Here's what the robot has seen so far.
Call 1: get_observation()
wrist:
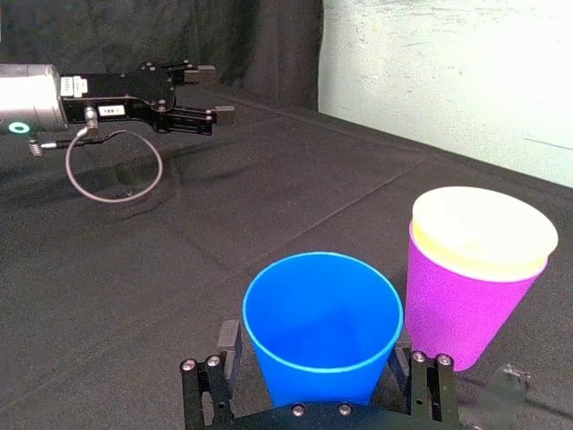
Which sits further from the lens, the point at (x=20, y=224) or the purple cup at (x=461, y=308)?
the point at (x=20, y=224)
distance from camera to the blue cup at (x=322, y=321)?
around 0.188 metres
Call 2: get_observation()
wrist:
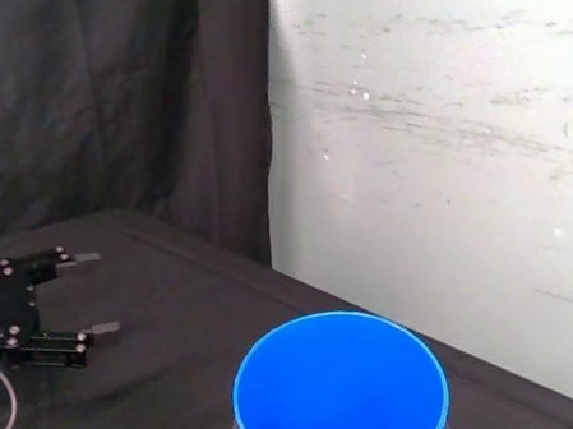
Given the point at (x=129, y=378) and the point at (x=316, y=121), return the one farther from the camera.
the point at (x=316, y=121)
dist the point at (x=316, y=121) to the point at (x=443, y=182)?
around 0.262 metres
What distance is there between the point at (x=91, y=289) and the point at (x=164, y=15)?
around 0.440 metres
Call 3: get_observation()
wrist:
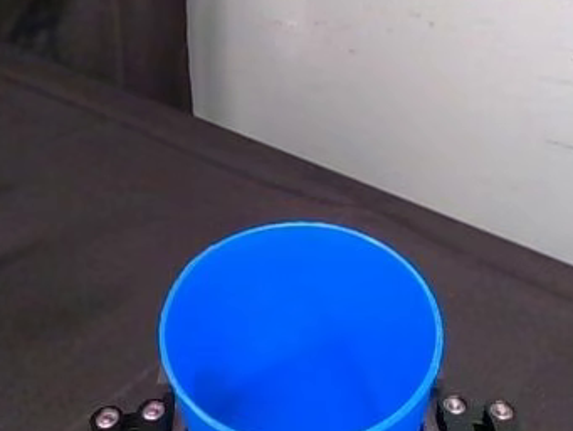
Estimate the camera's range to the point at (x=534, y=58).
around 0.644 metres
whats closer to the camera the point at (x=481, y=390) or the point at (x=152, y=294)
the point at (x=481, y=390)
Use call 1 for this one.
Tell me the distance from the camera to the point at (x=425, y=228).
around 0.163 metres
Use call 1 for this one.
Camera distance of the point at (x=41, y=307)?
around 0.250 metres
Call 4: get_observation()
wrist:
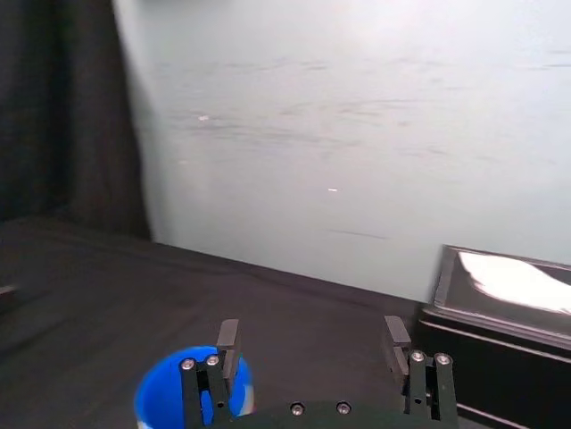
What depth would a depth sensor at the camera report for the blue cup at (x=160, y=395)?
around 0.223 metres
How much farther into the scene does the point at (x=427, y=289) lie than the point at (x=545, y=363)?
around 0.459 metres
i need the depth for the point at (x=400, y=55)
around 0.573 metres
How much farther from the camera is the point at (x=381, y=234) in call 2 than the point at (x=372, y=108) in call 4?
0.215 metres
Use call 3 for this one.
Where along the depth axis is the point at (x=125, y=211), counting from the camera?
around 0.473 metres
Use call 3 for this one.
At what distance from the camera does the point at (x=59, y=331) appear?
around 0.370 metres
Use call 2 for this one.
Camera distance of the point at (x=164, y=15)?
around 0.800 metres
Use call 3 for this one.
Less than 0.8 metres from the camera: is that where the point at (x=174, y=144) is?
yes
